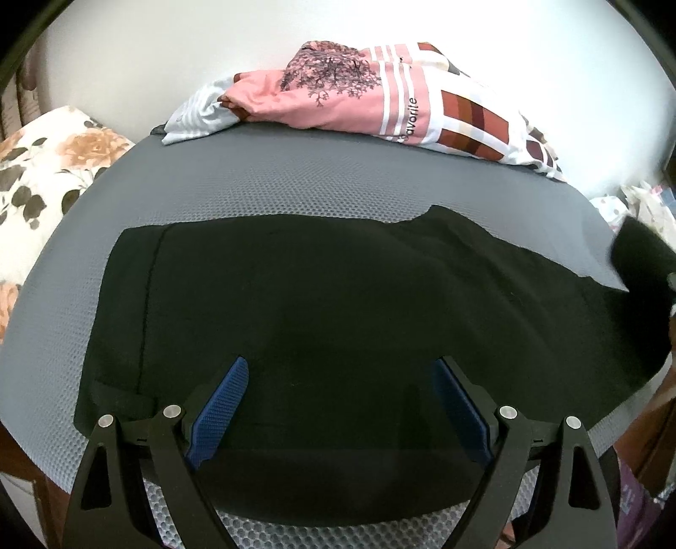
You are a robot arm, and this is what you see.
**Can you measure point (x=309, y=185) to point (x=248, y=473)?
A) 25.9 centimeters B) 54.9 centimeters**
A

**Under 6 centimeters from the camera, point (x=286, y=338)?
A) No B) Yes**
A

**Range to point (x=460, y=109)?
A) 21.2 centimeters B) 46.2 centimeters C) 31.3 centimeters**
C

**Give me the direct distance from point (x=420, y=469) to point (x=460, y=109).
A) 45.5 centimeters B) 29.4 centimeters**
A

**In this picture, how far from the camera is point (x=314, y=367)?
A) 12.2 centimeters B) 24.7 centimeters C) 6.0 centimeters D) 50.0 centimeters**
A

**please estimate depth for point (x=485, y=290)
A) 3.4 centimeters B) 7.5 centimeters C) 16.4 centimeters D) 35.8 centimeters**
C

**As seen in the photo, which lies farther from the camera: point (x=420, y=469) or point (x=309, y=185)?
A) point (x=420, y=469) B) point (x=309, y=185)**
B

